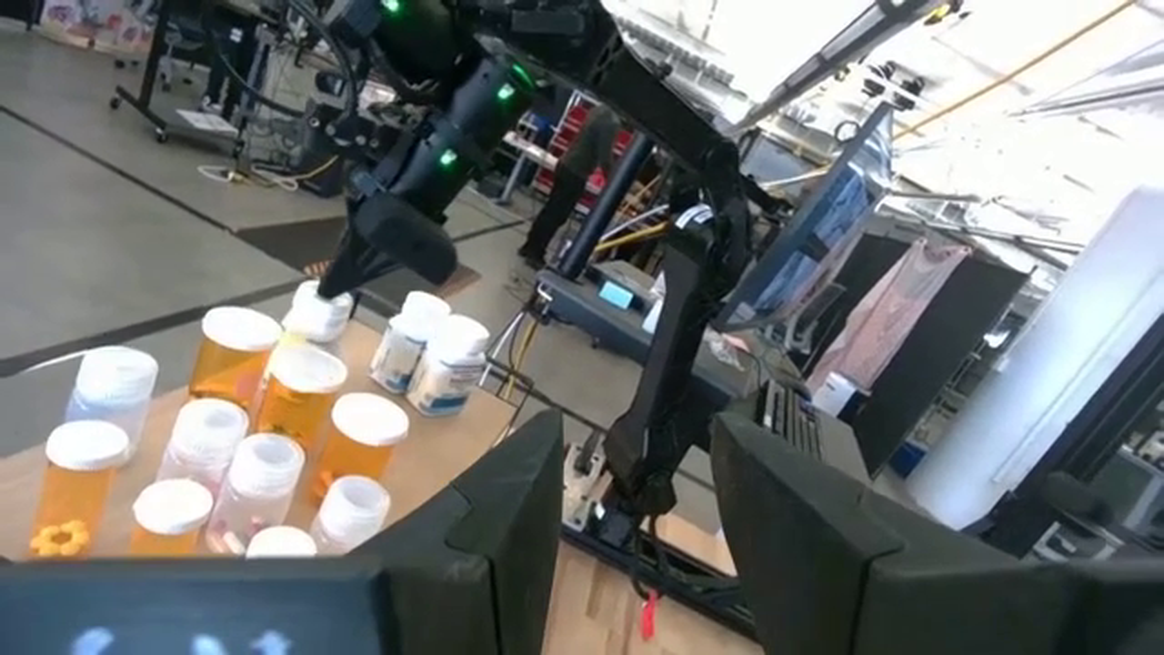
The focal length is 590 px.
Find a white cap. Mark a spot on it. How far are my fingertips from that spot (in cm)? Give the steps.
Where the fingertips would meet: at (641, 436), depth ≈ 11.0 cm
White cap: at (86, 446), depth ≈ 25.4 cm
Ahead = object depth - fingertip depth = 25.4 - 11.0 = 14.4 cm
Right of the fingertips ≈ -22.8 cm
Down from the fingertips ≈ 3.0 cm
Distance = √(ahead² + right² + down²) = √(14.4² + (-22.8)² + 3.0²) = 27.1 cm
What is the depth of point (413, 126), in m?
0.390
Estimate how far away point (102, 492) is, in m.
0.270
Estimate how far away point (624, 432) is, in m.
0.665
